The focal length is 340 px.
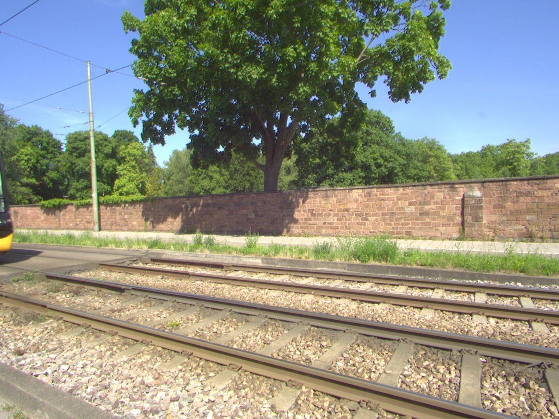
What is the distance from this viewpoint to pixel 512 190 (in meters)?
11.7

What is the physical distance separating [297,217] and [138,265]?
7.54 meters

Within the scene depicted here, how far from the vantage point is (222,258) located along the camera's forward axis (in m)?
10.2

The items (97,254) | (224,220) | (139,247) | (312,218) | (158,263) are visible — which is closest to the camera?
(158,263)

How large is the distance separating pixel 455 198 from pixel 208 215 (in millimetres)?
11604

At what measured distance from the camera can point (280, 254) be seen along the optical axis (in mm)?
9581

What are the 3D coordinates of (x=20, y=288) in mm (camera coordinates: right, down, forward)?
(-5417, 1578, 6894)

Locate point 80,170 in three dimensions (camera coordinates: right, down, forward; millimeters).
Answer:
(-45903, -8656, 77400)

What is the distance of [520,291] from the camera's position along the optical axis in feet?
19.6

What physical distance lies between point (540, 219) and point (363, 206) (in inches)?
223

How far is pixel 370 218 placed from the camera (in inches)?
549

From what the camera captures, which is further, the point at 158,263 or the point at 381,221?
the point at 381,221

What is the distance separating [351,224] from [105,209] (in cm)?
1692

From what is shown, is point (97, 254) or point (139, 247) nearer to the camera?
point (97, 254)

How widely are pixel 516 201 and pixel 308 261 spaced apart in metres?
7.75

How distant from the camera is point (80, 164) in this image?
77555 millimetres

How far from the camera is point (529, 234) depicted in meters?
11.5

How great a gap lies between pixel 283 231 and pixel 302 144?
7348mm

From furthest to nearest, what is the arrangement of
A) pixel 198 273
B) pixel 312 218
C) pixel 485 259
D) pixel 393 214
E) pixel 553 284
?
pixel 312 218
pixel 393 214
pixel 198 273
pixel 485 259
pixel 553 284

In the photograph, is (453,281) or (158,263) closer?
(453,281)

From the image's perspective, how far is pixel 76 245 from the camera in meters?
13.9

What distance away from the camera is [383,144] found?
54.3m

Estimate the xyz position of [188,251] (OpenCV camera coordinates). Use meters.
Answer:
(-2.99, 1.32, 11.09)
